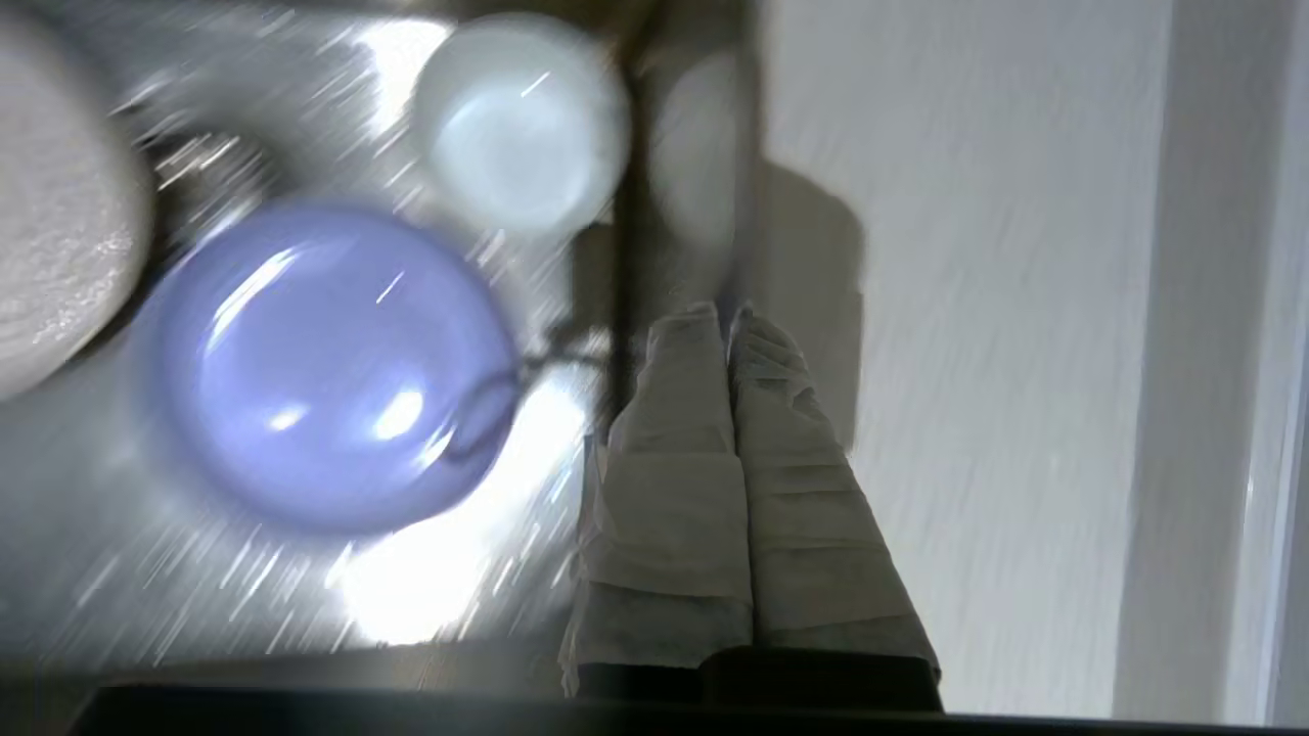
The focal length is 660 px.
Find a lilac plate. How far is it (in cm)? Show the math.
Position in the image: (327, 362)
Endpoints: (166, 295), (503, 444)
Size in the image = √((503 − 166)² + (444 − 295)²) = 368 px
Physical size ≈ 20.0 cm
Distance = focal length × physical size / size in the image = 660 × 20.0 / 368 = 35.9 cm
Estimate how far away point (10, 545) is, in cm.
36.1
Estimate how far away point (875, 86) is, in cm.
22.9
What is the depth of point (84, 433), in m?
0.36
